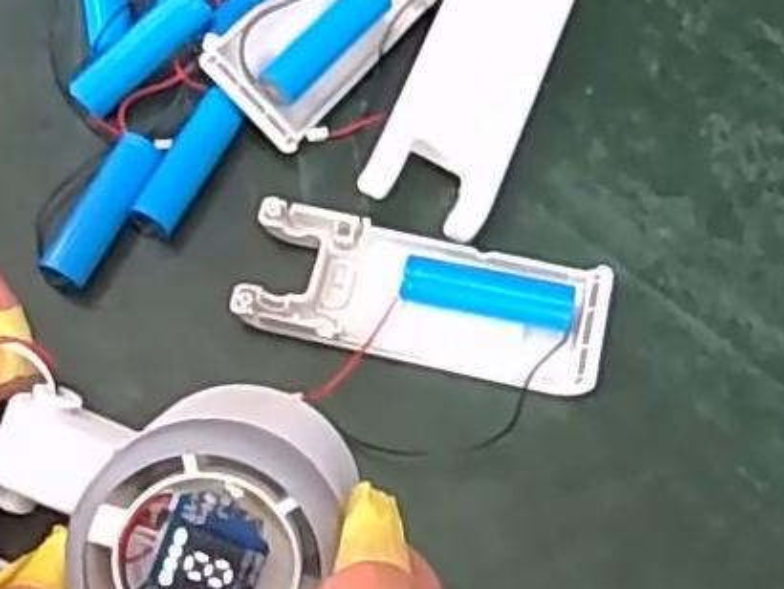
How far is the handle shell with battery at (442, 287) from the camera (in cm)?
32.2
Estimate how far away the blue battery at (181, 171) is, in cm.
34.0
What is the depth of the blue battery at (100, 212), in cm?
33.1
